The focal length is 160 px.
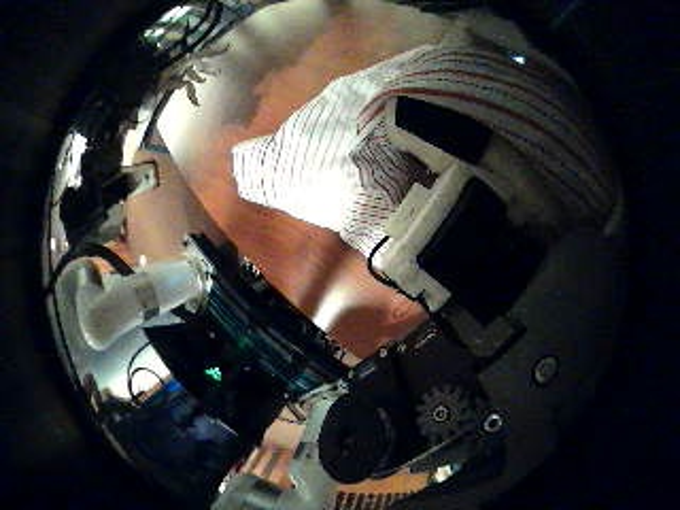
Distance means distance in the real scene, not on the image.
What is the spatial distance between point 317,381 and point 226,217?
1.169ft

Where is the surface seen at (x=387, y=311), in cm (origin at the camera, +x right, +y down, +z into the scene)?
(5.9, 6.7, 16.8)

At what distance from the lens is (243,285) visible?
31.4cm

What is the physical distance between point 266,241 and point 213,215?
11.1cm

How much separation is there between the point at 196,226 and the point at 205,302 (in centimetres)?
142.2

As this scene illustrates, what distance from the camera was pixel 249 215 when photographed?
0.188m

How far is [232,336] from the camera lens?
32.3 cm

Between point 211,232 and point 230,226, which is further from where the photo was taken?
point 211,232

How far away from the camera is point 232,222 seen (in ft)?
0.647

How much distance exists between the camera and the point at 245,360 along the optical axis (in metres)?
0.329

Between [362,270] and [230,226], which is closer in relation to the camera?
[362,270]

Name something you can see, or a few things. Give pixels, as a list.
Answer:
- striped garment (319,160)

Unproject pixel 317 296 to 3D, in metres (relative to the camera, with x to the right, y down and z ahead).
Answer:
(-0.020, 0.054, 0.185)

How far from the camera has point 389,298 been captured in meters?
0.165

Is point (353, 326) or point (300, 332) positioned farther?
point (300, 332)

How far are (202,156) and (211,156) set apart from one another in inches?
1.13

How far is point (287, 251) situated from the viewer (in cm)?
18.4

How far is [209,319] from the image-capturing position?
0.337m
